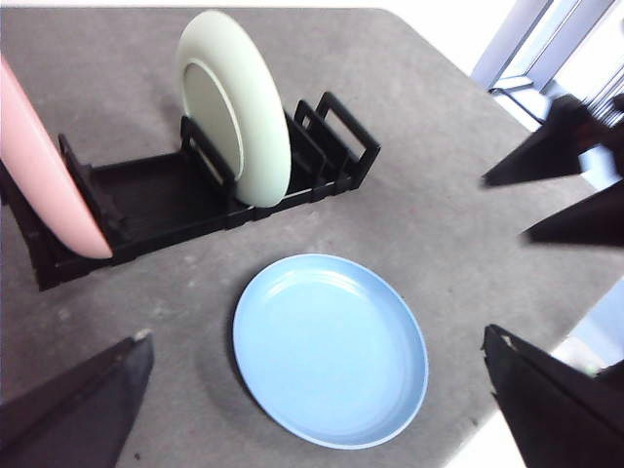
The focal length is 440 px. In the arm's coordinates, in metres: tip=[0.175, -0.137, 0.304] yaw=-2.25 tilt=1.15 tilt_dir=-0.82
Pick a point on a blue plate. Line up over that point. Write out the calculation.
Blue plate: pixel (331, 347)
Going straight down, the gripper lands: below the image
Offset right in the image ≈ 0.096 m
Offset up in the image ≈ 0.168 m
Image right, in the arm's axes = (cos(yaw), sin(yaw)) = (cos(-2.25), sin(-2.25)) = (-0.628, -0.778)
Image up, in the arm's axes = (-sin(yaw), cos(yaw)) = (0.778, -0.628)
Move = offset right · image right + offset up · image up = 0.096 · (-0.628, -0.778) + 0.168 · (0.778, -0.628) = (0.070, -0.180) m
New position = tip + move = (0.175, -0.137) + (0.070, -0.180) = (0.245, -0.317) m
Distance to move = √(0.070² + (-0.180)²) = 0.193 m
Lined up to begin with (within 0.02 m)? 0.193 ≥ 0.02, so no
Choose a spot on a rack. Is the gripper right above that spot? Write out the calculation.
Rack: pixel (195, 199)
Going straight down, the gripper lands: below the image
Offset right in the image ≈ -0.071 m
Offset up in the image ≈ 0.319 m
Image right, in the arm's axes = (cos(yaw), sin(yaw)) = (cos(-2.25), sin(-2.25)) = (-0.628, -0.778)
Image up, in the arm's axes = (-sin(yaw), cos(yaw)) = (0.778, -0.628)
Move = offset right · image right + offset up · image up = -0.071 · (-0.628, -0.778) + 0.319 · (0.778, -0.628) = (0.293, -0.145) m
New position = tip + move = (0.175, -0.137) + (0.293, -0.145) = (0.468, -0.282) m
Distance to move = √(0.293² + (-0.145)²) = 0.327 m
Lined up (within 0.02 m)? 0.327 ≥ 0.02, so no
